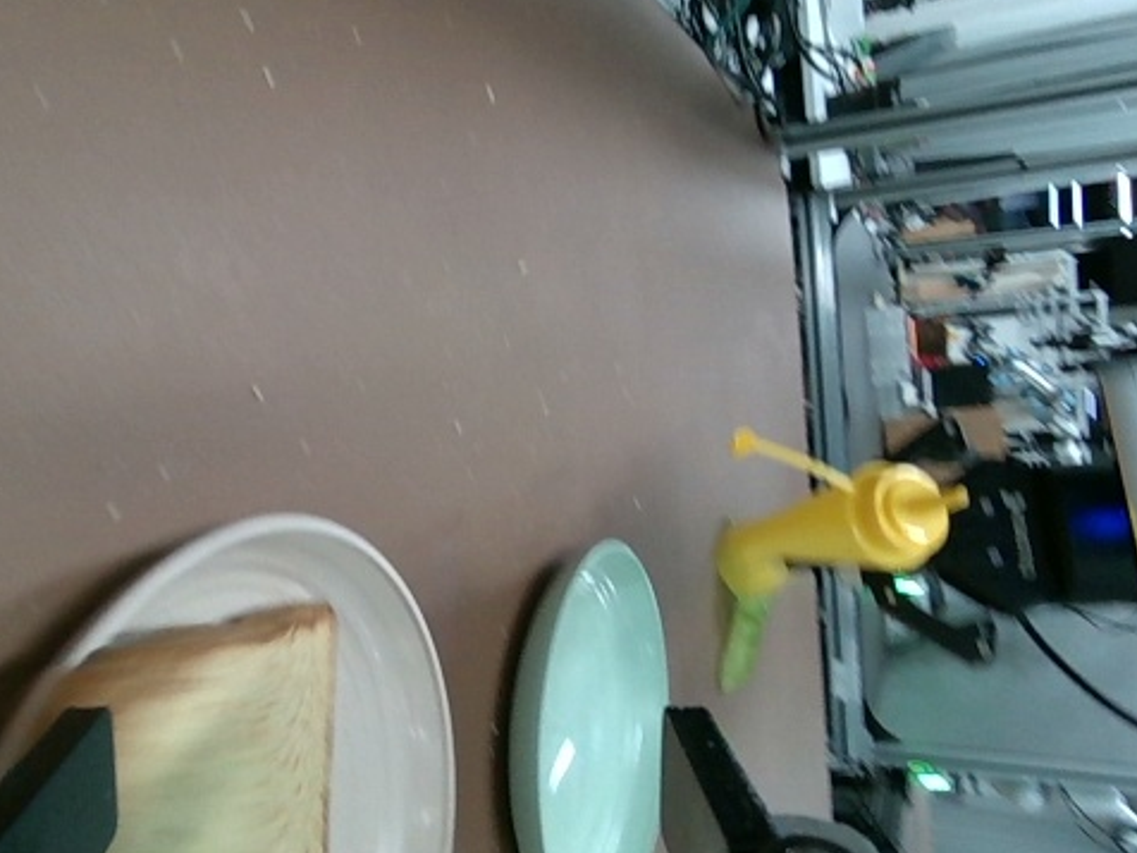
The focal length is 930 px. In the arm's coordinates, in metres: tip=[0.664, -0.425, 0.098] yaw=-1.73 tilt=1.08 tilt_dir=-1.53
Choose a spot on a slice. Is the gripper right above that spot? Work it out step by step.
Slice: at (220, 706)
Going straight down, the gripper lands at: (70, 679)
Error right in the image ≈ 0.025 m
Error up in the image ≈ -0.008 m
Image right, in the arm's axes = (cos(yaw), sin(yaw)) = (cos(-1.73), sin(-1.73)) = (-0.159, -0.987)
Image up, in the arm's axes = (-sin(yaw), cos(yaw)) = (0.987, -0.159)
Move = error right · image right + error up · image up = 0.025 · (-0.159, -0.987) + (-0.008) · (0.987, -0.159) = (-0.012, -0.023) m
New position = tip + move = (0.664, -0.425) + (-0.012, -0.023) = (0.652, -0.448) m
Distance to move = √((-0.012)² + (-0.023)²) = 0.026 m
Lined up (within 0.02 m)? 0.026 ≥ 0.02, so no
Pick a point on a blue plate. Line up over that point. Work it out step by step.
Blue plate: at (593, 677)
Going straight down, the gripper lands at: (70, 679)
Error right in the image ≈ 0.366 m
Error up in the image ≈ -0.076 m
Image right, in the arm's axes = (cos(yaw), sin(yaw)) = (cos(-1.73), sin(-1.73)) = (-0.159, -0.987)
Image up, in the arm's axes = (-sin(yaw), cos(yaw)) = (0.987, -0.159)
Move = error right · image right + error up · image up = 0.366 · (-0.159, -0.987) + (-0.076) · (0.987, -0.159) = (-0.133, -0.349) m
New position = tip + move = (0.664, -0.425) + (-0.133, -0.349) = (0.531, -0.774) m
Distance to move = √((-0.133)² + (-0.349)²) = 0.373 m
Already lined up (within 0.02 m)? 0.373 ≥ 0.02, so no
